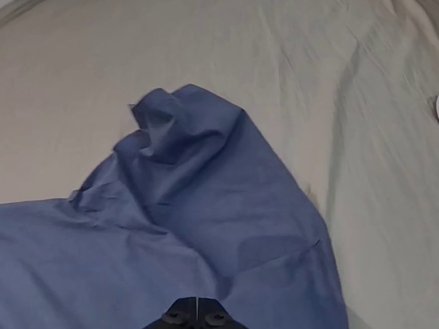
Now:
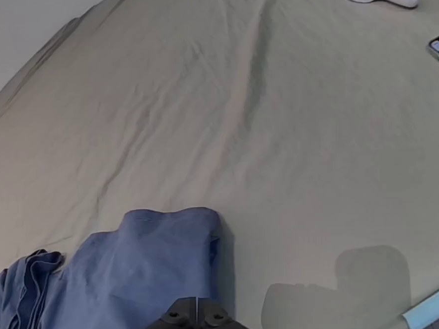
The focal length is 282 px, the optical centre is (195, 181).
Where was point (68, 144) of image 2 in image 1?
[8, 182]
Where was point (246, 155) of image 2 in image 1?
out of view
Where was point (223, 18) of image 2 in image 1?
[272, 71]
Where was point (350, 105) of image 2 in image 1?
out of view
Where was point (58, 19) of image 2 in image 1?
out of view
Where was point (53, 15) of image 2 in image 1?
out of view
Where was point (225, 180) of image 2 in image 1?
out of view
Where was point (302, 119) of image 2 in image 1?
out of view
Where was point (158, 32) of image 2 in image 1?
[170, 45]
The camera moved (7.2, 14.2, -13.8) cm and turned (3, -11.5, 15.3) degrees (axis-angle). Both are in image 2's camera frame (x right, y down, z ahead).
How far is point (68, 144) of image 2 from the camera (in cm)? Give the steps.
In image 1: (8, 182)
Lens distortion: too large to triangulate
Estimated depth ≈ 48.5 cm
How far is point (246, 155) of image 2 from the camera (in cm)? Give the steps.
In image 1: out of view, so can't triangulate
Estimated depth ≈ 27.5 cm
